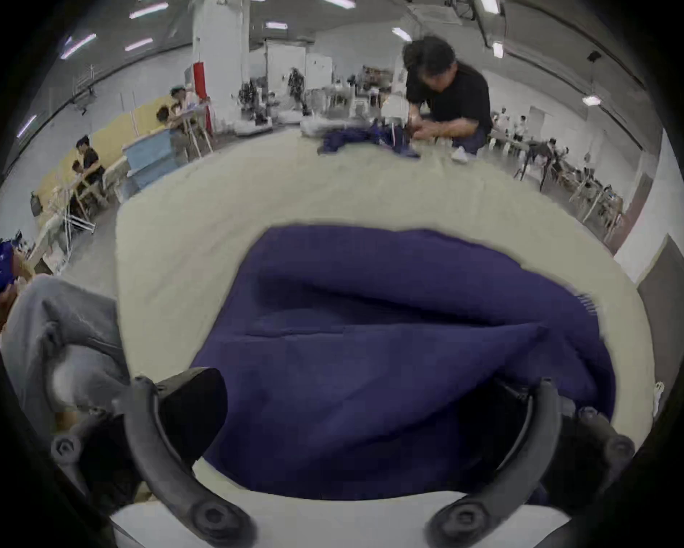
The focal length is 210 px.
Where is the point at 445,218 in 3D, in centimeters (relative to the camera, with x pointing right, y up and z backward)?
(17.0, 9.1, -30.6)

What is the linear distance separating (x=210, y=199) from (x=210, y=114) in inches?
162.29

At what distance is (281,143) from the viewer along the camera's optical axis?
23.49 inches

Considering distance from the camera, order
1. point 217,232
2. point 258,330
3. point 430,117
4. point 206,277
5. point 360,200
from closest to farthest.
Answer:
point 258,330 < point 206,277 < point 217,232 < point 360,200 < point 430,117

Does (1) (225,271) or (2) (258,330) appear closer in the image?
(2) (258,330)

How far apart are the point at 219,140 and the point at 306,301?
13.529ft

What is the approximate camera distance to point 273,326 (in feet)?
0.43

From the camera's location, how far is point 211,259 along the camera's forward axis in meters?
0.23

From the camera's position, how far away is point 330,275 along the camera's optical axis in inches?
6.21

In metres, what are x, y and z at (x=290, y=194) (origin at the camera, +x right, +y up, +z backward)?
(-0.090, 0.141, -0.340)

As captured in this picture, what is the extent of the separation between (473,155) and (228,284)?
989mm

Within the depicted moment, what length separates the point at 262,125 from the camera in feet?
8.32

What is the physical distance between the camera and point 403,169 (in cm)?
43.7

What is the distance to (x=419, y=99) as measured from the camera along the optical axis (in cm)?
74.3

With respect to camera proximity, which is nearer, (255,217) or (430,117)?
(255,217)

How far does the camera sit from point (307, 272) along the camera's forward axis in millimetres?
149

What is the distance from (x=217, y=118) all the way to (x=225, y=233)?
4.21 m

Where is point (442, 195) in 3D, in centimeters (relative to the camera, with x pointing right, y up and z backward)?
(20.1, 15.8, -36.3)

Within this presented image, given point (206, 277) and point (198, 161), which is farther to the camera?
point (198, 161)

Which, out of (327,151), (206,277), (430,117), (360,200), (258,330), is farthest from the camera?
(430,117)

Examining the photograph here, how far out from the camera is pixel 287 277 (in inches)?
5.54

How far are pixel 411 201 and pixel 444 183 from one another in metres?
0.15

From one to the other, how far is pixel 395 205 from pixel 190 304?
325 mm
